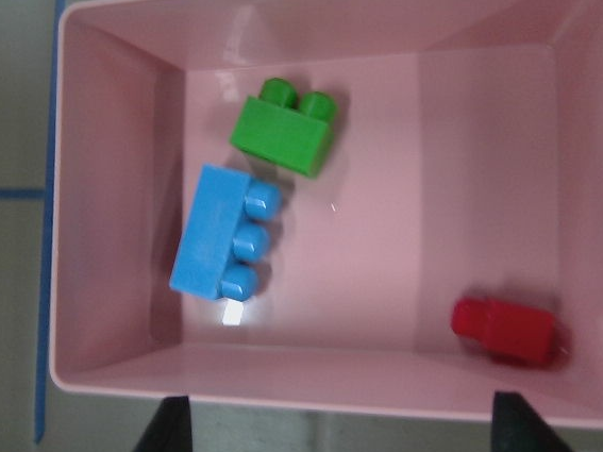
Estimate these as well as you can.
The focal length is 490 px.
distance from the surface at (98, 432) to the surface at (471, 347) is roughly thirty-one centimetres
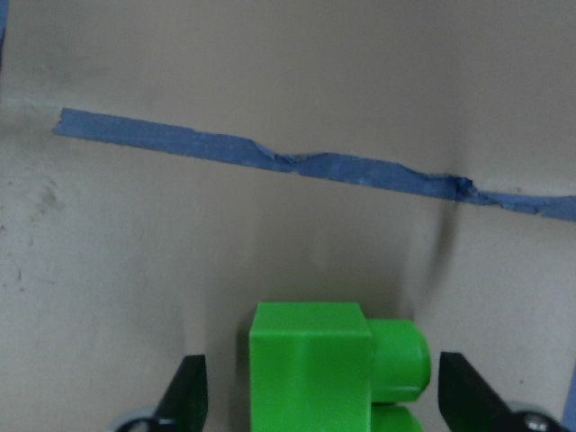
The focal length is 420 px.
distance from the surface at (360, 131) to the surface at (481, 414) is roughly ten centimetres
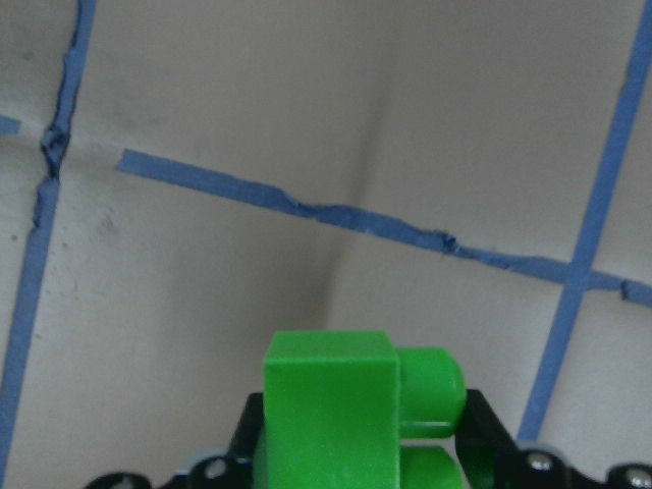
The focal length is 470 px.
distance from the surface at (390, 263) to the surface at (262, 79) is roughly ten centimetres
